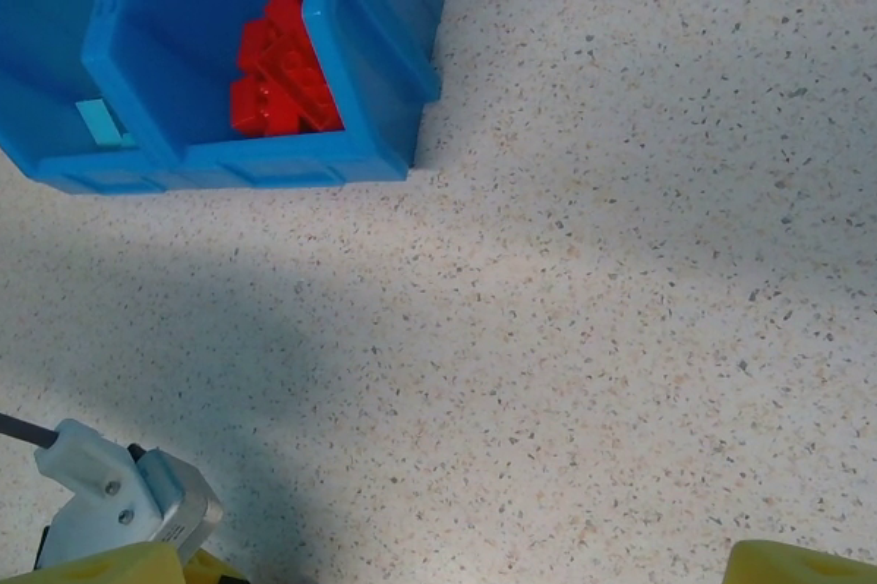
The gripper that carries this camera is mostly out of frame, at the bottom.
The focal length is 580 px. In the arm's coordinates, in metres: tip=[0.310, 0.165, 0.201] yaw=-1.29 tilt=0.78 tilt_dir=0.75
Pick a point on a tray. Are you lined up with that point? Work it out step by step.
Tray: at (368, 103)
Where the gripper would land if lowered vertically: (617, 513)
Offset right in the picture ≈ -0.094 m
Offset up in the picture ≈ 0.196 m
Picture right, in the arm's axes = (cos(yaw), sin(yaw)) = (cos(-1.29), sin(-1.29)) = (0.277, -0.961)
Picture up, in the arm's axes = (-sin(yaw), cos(yaw)) = (0.961, 0.277)
Move = offset right × picture right + offset up × picture up = -0.094 × (0.277, -0.961) + 0.196 × (0.961, 0.277) = (0.162, 0.145) m
Target = tip + move = (0.310, 0.165) + (0.162, 0.145) = (0.472, 0.310) m
Length of the move = √(0.162² + 0.145²) = 0.217 m
Lined up (within 0.02 m)? 0.217 ≥ 0.02, so no
